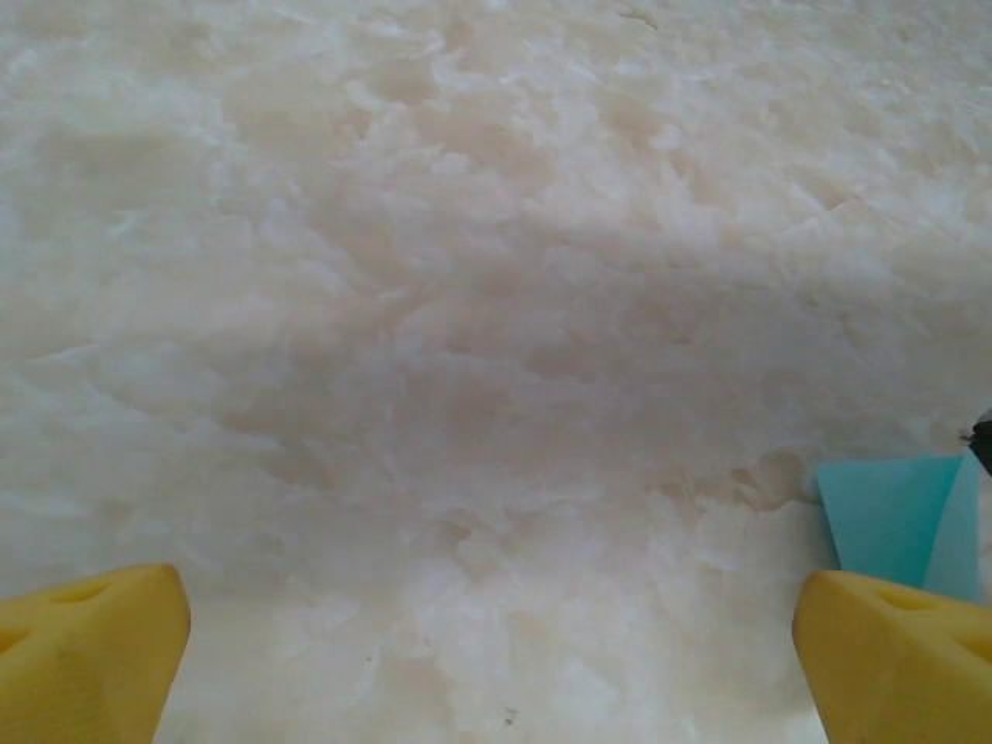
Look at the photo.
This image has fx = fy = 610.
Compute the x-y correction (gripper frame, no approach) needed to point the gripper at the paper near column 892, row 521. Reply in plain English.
You'd move 17.8 cm to the right and 10.3 cm down.

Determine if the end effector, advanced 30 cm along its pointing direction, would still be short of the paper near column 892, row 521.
no

